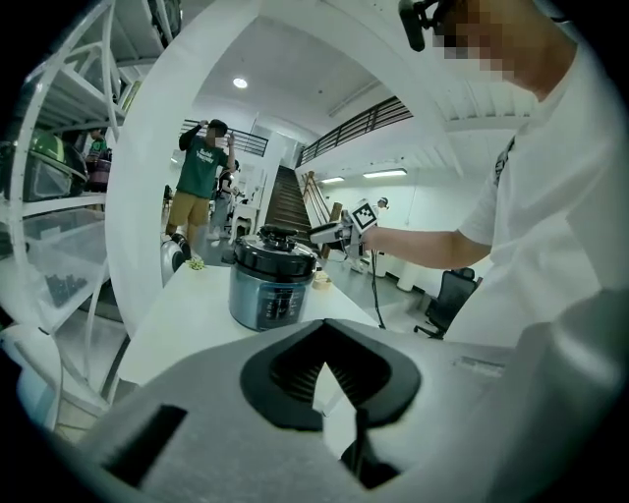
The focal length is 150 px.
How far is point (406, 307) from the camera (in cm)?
219.3
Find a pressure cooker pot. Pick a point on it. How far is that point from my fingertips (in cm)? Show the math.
Where the fingertips would meet: at (328, 317), depth ≈ 11.0 cm
Pressure cooker pot: at (271, 269), depth ≈ 33.0 cm
Forward = object depth - fingertip depth = 33.0 - 11.0 = 22.0 cm
Right of the fingertips ≈ -11.4 cm
Down from the fingertips ≈ -0.7 cm
Distance = √(forward² + right² + down²) = √(22.0² + (-11.4)² + (-0.7)²) = 24.8 cm
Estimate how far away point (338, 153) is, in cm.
349.7
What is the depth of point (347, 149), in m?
3.229
